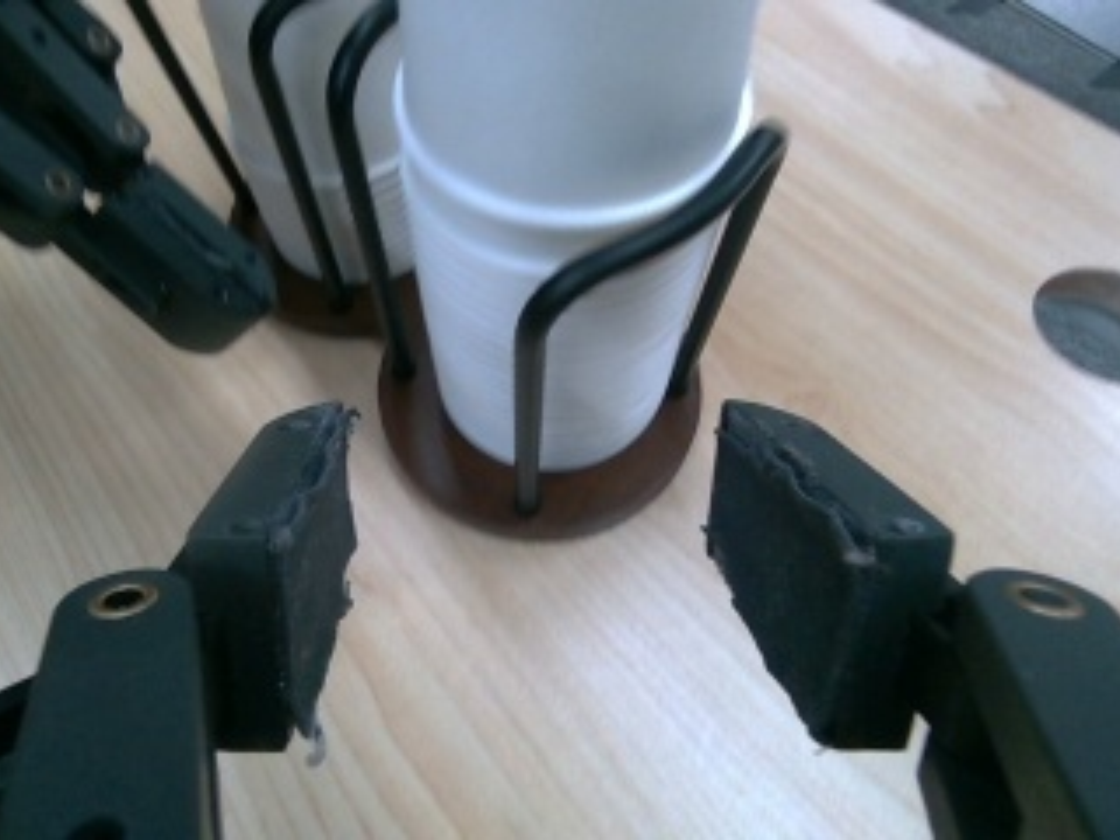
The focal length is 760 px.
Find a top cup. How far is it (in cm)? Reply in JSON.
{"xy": [572, 96], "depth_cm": 12.7}
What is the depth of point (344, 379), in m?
0.27
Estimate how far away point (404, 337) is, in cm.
24.1
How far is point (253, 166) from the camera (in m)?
0.24
